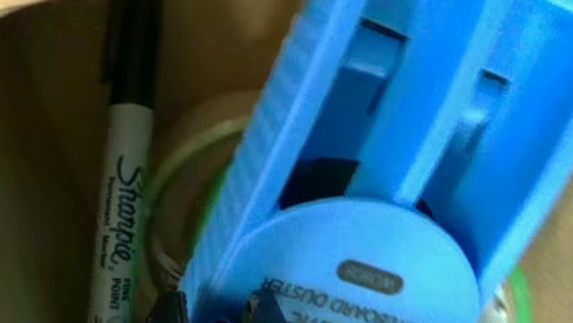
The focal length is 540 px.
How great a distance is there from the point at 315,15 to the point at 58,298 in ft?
0.358

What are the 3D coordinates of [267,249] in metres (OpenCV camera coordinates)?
(-0.003, 0.015, 0.092)

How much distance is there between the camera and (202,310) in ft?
0.307

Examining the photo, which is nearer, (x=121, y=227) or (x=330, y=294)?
(x=330, y=294)

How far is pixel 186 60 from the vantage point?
0.578 feet

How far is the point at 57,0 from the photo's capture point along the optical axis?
159mm

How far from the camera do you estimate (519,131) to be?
10.0cm

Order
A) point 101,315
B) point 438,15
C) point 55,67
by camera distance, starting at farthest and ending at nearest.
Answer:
point 55,67, point 101,315, point 438,15

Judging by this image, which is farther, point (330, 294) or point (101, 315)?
point (101, 315)

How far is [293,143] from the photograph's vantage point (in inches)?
3.33

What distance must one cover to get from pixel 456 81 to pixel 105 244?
0.097 metres

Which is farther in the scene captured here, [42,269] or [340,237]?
[42,269]

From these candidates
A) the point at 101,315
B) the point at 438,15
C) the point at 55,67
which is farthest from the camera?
the point at 55,67

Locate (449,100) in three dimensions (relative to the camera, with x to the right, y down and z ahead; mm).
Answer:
(26, -10, 89)

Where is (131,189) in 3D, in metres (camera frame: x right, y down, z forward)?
(-0.042, 0.008, 0.143)

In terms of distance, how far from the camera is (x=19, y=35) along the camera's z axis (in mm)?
160

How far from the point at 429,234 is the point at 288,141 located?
1.22 inches

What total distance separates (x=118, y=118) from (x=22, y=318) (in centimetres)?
5.8

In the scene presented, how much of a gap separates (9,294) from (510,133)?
0.110 m

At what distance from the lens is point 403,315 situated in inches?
4.04

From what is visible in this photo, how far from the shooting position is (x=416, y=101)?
93mm

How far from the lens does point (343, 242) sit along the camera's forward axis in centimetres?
9.5

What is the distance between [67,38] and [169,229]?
0.071 meters
